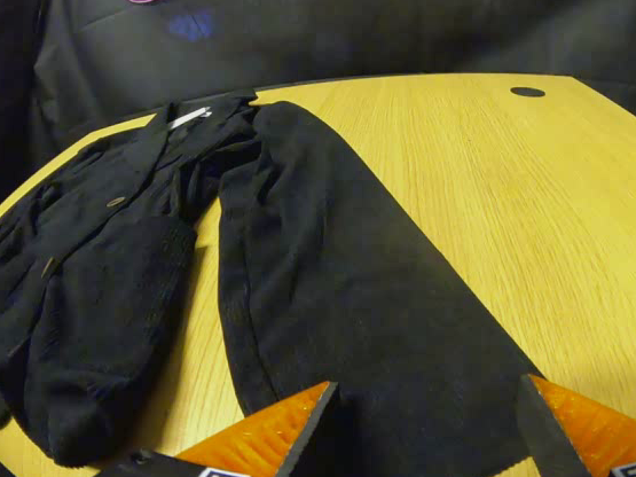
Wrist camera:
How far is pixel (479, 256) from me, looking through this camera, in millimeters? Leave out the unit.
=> 209
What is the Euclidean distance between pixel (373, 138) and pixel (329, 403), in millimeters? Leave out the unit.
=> 325
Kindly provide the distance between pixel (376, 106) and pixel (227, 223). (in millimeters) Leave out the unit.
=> 314
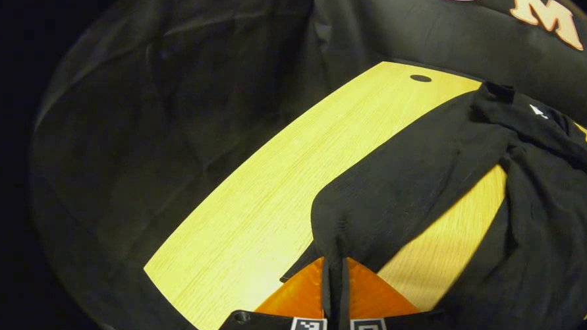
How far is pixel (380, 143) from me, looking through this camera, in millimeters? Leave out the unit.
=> 227
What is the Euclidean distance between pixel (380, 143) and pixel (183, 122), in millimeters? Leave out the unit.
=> 363
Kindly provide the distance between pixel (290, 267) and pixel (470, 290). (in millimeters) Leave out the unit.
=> 139
